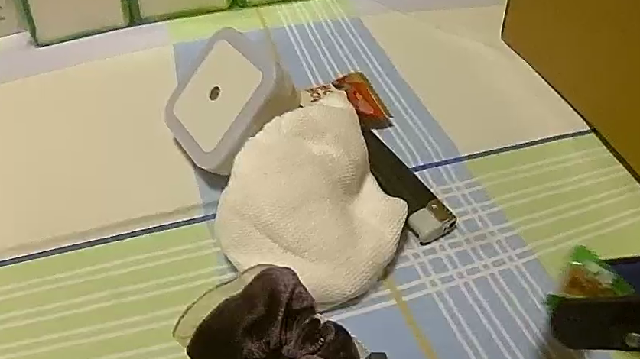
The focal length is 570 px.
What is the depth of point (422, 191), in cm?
28.8
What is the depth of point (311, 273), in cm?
23.7
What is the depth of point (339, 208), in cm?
24.8
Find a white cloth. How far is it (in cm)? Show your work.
Pixel: (305, 205)
Endpoints: (260, 130), (352, 298)
Size in the image = √((352 − 260)² + (298 − 130)²) = 192 px
Real size ≈ 8.2 cm
Distance = focal length × real size ÷ size in the image = 570 × 8.2 ÷ 192 = 24.3 cm
